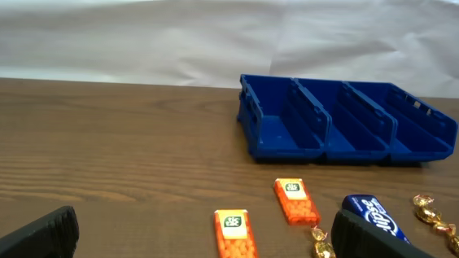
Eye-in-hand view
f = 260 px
Does dragging the gold-wrapped candy @ (428,215) rightward take it away from the middle of the image?

Yes

Sorting detections by x ascending, would the blue three-compartment tray @ (311,119) come after or before an object sitting exactly at the image centre?

After

